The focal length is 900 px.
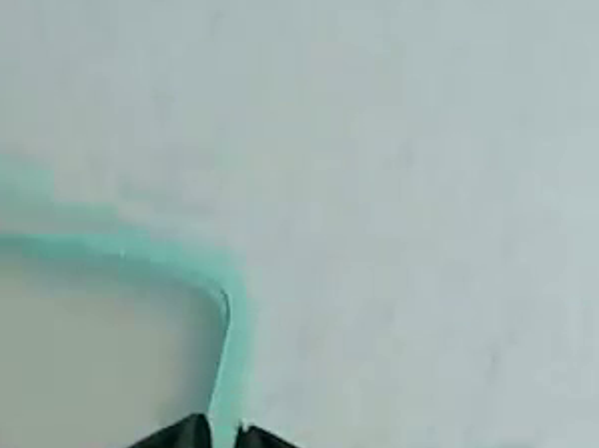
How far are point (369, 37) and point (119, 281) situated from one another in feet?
0.43

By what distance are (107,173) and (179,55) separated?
0.170 feet

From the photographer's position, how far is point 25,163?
0.32 m

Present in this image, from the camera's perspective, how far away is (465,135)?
345 millimetres

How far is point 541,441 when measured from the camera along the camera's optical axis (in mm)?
322

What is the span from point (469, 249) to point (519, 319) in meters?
0.03

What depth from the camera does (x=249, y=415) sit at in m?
0.31

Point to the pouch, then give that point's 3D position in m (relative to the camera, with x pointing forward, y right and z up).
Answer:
(69, 337), at (0.308, -0.080, -0.039)

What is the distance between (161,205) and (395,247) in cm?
8.6

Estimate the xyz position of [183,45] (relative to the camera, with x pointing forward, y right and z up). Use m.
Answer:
(0.337, -0.043, 0.066)

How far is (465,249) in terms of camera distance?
335 mm

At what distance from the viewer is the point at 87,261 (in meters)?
0.32

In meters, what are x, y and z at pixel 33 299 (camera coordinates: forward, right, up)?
(0.309, -0.092, -0.026)

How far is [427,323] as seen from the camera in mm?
326

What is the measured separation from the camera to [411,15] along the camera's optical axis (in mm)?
352
